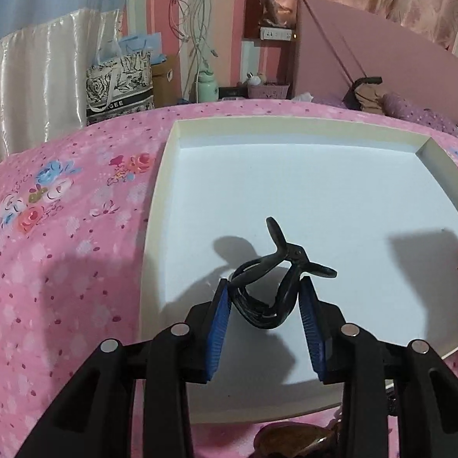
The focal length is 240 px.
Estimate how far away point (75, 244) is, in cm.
15.1
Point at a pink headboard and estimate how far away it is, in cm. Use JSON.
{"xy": [342, 43], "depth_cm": 82.8}
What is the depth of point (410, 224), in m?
0.197
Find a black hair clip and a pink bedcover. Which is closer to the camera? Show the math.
Black hair clip: at (265, 316), depth ≈ 10.7 cm
Pink bedcover: at (82, 185), depth ≈ 19.0 cm
Comparison: 10.7 < 19.0
Answer: black hair clip
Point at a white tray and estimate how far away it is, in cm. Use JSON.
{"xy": [377, 204], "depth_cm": 20.8}
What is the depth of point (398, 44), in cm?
84.3
